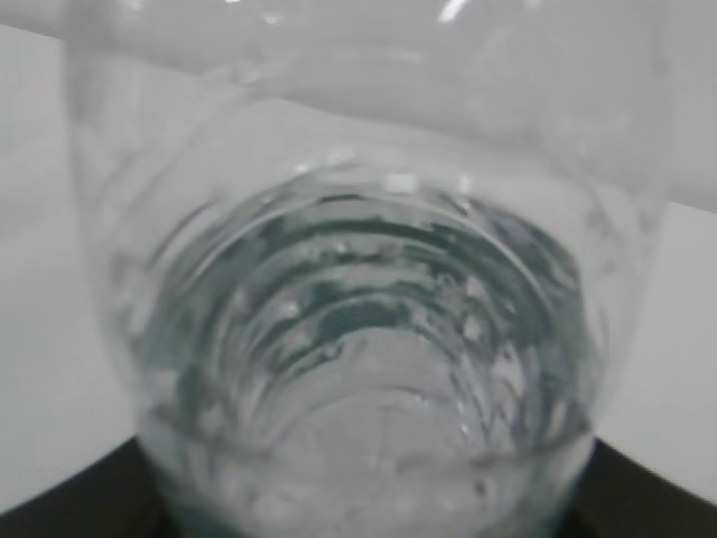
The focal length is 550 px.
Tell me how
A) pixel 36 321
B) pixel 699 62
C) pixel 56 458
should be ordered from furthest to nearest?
pixel 699 62
pixel 36 321
pixel 56 458

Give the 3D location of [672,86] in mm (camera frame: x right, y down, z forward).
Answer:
(193, -100, 344)

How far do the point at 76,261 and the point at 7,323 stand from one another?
1.84 inches

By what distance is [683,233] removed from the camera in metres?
0.322

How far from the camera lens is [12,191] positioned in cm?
32.9

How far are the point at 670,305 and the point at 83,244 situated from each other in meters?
0.299

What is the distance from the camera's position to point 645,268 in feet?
0.967

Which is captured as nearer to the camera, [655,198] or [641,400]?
[641,400]

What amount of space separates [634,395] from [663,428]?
17 millimetres

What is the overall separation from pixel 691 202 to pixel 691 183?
13 millimetres

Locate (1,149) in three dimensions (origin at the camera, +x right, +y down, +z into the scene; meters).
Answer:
(-0.240, -0.066, 0.369)

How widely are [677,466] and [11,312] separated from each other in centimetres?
27.8

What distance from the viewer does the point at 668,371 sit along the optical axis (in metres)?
0.235

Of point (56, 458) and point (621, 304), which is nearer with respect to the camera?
point (56, 458)

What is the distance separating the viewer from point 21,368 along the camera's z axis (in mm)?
222

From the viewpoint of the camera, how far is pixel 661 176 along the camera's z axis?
1.192 feet

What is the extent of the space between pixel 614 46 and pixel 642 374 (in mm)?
216

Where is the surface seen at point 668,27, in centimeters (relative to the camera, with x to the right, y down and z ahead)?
(18.3, -13.2, 33.1)

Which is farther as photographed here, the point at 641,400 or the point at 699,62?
the point at 699,62

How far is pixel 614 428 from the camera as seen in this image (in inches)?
8.27

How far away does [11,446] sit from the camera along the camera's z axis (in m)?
0.193

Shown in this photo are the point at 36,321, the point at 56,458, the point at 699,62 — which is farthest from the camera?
the point at 699,62

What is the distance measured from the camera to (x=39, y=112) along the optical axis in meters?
0.417
